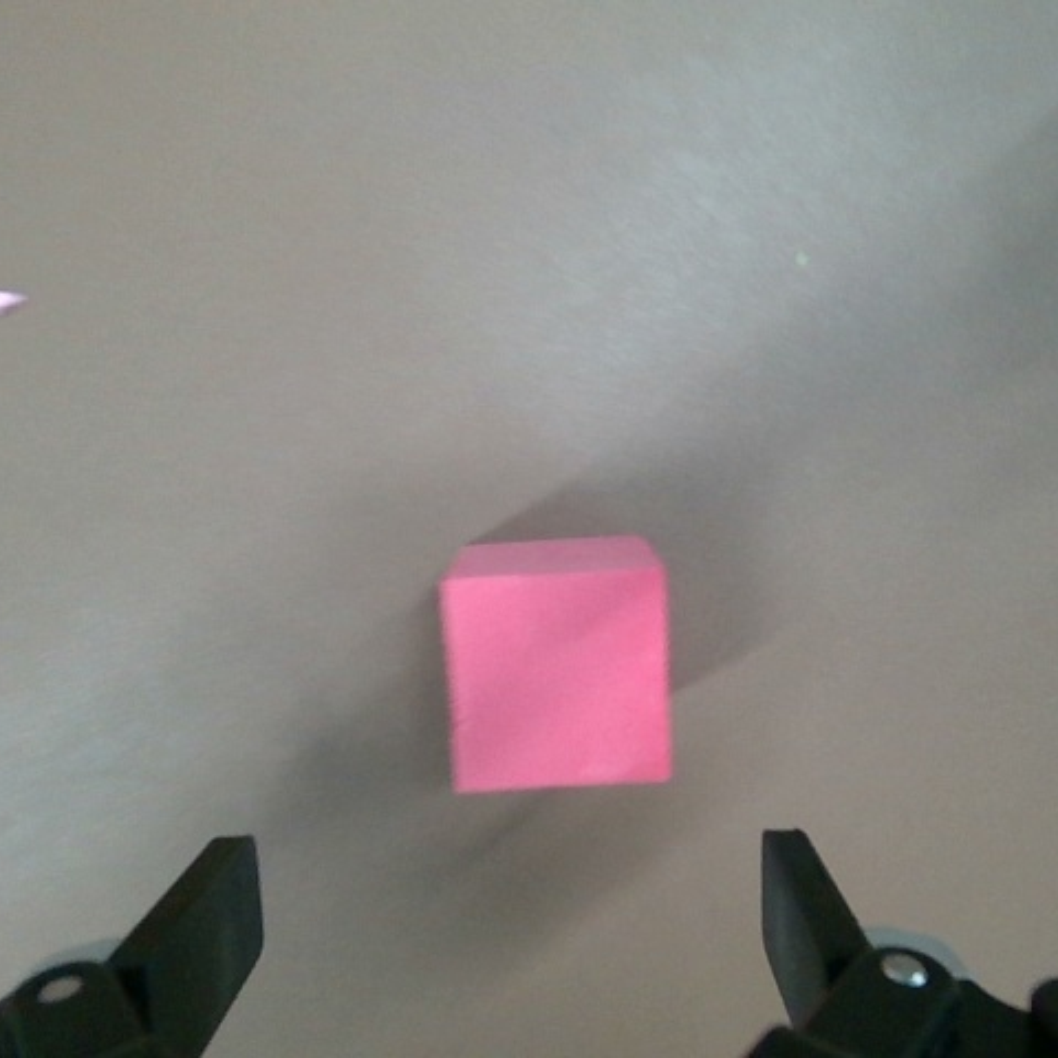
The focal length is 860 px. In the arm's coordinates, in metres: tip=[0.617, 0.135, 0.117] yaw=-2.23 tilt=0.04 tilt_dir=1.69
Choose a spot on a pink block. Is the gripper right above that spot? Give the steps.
Pink block: pixel (552, 622)
Where the gripper would land: (533, 720)
Offset right in the picture ≈ 0.005 m
Offset up in the picture ≈ 0.026 m
Picture right, in the arm's axes = (cos(yaw), sin(yaw)) = (cos(-2.23), sin(-2.23)) = (-0.612, -0.790)
Picture up, in the arm's axes = (-sin(yaw), cos(yaw)) = (0.790, -0.612)
Move = offset right × picture right + offset up × picture up = 0.005 × (-0.612, -0.790) + 0.026 × (0.790, -0.612) = (0.017, -0.020) m
New position = tip + move = (0.617, 0.135) + (0.017, -0.020) = (0.634, 0.115) m
Length of the move = √(0.017² + (-0.020)²) = 0.026 m
Lined up (within 0.02 m)? 0.026 ≥ 0.02, so no
